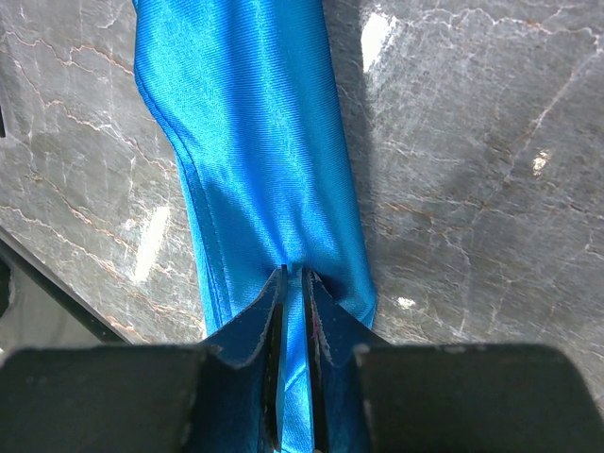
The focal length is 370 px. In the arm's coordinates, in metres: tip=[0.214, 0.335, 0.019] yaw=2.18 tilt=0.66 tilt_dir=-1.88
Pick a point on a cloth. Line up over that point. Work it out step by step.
Cloth: at (233, 75)
Spot straight below the gripper: (295, 278)
Gap right in the image: about -0.021 m
Gap up in the image: about 0.076 m
Image right, in the arm's axes = (cos(yaw), sin(yaw)) = (cos(2.18), sin(2.18)) = (-0.572, 0.820)
Image up, in the arm's axes = (-sin(yaw), cos(yaw)) = (-0.820, -0.572)
Move = gap right * image right + gap up * image up = -0.021 * (-0.572, 0.820) + 0.076 * (-0.820, -0.572) = (-0.050, -0.061) m
Target = tip + move = (0.214, 0.335) + (-0.050, -0.061) = (0.164, 0.274) m
Length of the move = sqrt((-0.050)^2 + (-0.061)^2) = 0.079 m
Lined up before the move (within 0.02 m)? 0.079 >= 0.02, so no
